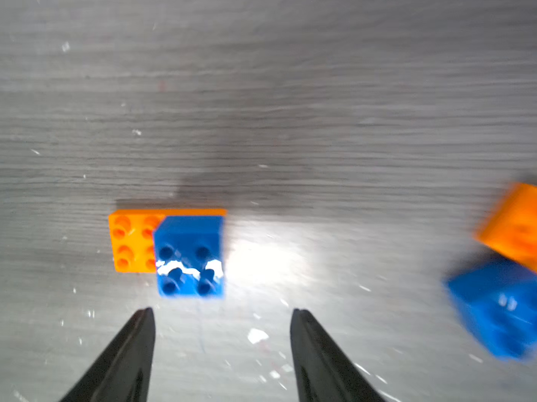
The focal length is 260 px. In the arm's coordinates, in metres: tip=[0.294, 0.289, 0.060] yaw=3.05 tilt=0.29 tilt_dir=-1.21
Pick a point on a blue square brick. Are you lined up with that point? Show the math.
Blue square brick: at (190, 258)
Where the gripper would land: (245, 254)
Error right in the picture ≈ -0.022 m
Error up in the picture ≈ 0.013 m
Picture right, in the arm's axes = (cos(yaw), sin(yaw)) = (cos(3.05), sin(3.05)) = (-0.996, 0.091)
Picture up, in the arm's axes = (-sin(yaw), cos(yaw)) = (-0.091, -0.996)
Move = error right * picture right + error up * picture up = -0.022 * (-0.996, 0.091) + 0.013 * (-0.091, -0.996) = (0.021, -0.015) m
New position = tip + move = (0.294, 0.289) + (0.021, -0.015) = (0.315, 0.274) m
Distance to move = sqrt(0.021^2 + (-0.015)^2) = 0.026 m
Lined up (within 0.02 m)? 0.026 >= 0.02, so no
